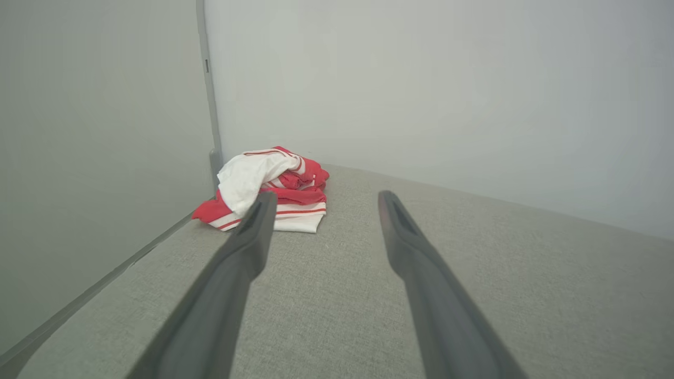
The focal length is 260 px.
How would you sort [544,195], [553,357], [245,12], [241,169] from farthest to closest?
[245,12] → [544,195] → [241,169] → [553,357]

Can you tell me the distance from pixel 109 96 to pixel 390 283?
67.5cm

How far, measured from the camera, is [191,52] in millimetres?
706

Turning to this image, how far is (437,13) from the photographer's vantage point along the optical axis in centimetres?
53.1

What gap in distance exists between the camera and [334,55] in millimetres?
640

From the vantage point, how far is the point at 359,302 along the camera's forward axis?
24.7 cm

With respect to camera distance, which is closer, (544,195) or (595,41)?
(595,41)

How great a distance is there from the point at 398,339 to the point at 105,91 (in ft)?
2.317

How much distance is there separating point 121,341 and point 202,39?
77.2 cm

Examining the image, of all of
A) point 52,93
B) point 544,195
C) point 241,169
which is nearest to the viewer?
point 241,169

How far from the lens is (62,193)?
492 millimetres

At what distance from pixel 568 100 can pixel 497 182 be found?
222 millimetres

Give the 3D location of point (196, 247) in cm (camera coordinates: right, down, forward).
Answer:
(-17.4, 8.2, 31.7)

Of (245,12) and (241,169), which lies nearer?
(241,169)

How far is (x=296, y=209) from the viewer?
1.160 feet

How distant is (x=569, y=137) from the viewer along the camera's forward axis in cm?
53.9

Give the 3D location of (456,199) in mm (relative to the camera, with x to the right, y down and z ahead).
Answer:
(202, 29, 435)

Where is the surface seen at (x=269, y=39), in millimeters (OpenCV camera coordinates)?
(-177, -379, 681)

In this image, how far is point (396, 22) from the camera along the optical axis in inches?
22.21

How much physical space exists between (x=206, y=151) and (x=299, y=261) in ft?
2.313

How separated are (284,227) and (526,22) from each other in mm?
596

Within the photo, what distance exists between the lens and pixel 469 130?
1.983 feet

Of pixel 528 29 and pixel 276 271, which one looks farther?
pixel 528 29
